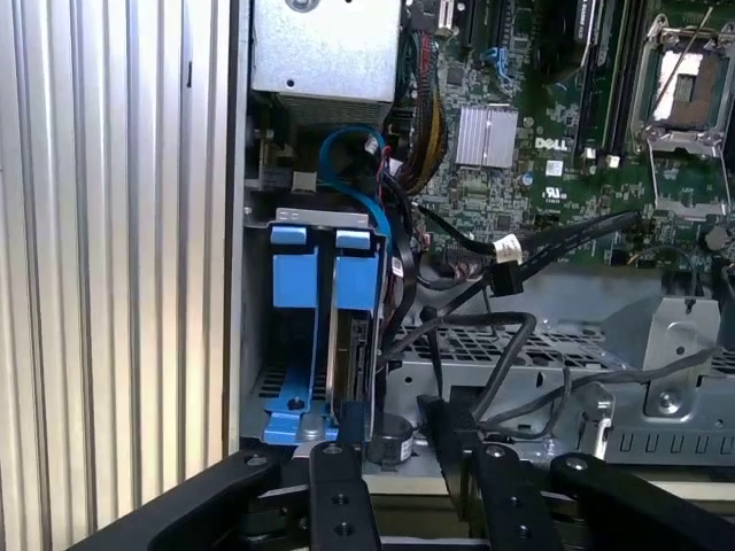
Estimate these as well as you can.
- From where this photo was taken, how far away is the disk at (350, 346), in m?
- That's 0.235 m.
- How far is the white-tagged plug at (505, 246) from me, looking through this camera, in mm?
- Depth: 238 mm.
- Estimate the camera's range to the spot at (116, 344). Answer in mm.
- About 379 mm from the camera.
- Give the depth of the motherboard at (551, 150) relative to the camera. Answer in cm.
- 35.1 cm or so.
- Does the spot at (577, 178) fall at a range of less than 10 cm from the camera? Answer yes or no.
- no
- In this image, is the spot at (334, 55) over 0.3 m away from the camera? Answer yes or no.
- no
